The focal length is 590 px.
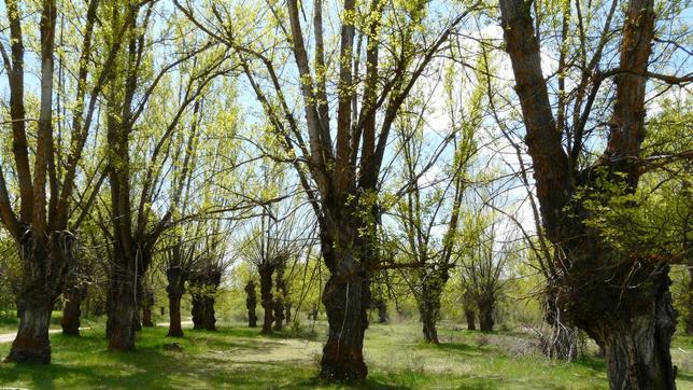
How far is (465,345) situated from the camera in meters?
27.0

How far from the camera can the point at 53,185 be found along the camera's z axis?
13703 millimetres

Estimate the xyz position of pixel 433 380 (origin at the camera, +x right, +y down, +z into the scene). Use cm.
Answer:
(193, 413, 1305)

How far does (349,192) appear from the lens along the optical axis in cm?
1120

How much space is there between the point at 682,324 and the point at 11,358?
35.4 meters

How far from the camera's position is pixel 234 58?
15711mm

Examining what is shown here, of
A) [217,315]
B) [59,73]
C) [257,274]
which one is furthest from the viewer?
[217,315]

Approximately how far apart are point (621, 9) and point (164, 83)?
17621 mm

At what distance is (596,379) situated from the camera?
578 inches

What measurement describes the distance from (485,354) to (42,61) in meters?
17.5

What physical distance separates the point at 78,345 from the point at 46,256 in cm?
722

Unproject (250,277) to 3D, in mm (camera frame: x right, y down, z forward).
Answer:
(-5827, 4981, 35469)

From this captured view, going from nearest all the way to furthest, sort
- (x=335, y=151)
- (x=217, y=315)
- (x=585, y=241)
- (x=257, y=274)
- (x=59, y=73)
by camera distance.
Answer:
(x=585, y=241)
(x=335, y=151)
(x=59, y=73)
(x=257, y=274)
(x=217, y=315)

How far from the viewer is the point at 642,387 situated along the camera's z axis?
640 cm

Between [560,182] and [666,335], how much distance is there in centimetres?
209

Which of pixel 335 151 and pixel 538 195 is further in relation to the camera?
pixel 335 151

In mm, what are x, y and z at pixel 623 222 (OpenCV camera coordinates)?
(2289, 227, 4844)

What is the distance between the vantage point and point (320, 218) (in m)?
11.0

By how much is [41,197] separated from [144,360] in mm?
5205

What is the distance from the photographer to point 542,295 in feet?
23.4

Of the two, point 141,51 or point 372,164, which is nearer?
point 372,164

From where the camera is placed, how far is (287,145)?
1091 cm

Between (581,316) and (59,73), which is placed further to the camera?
(59,73)
